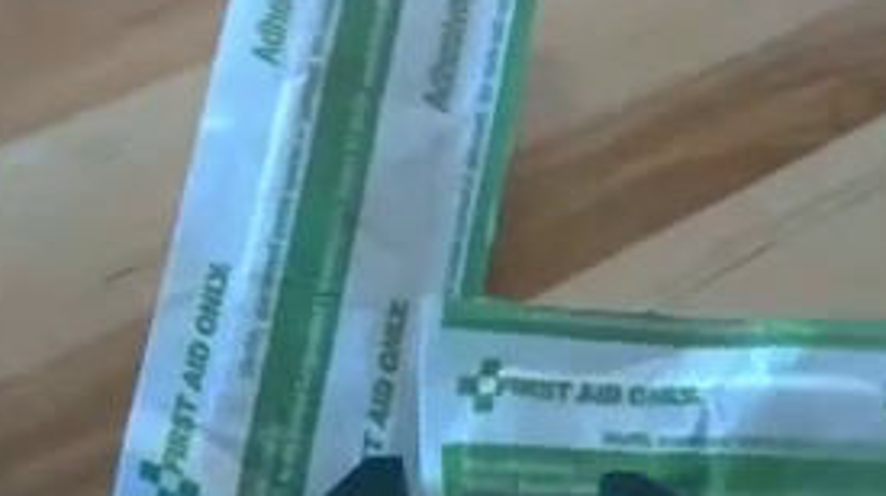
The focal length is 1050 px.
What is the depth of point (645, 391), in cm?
10.3
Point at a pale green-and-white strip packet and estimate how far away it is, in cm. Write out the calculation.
Pixel: (339, 201)
Edges: (192, 170), (486, 240)
Size in the image = sqrt((486 - 192)^2 + (240 - 170)^2) = 302 px
Physical size ≈ 3.0 cm
Distance = focal length * physical size / size in the image = 1050 * 3.0 / 302 = 10.4 cm
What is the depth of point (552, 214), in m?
0.109
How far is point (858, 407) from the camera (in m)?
0.106
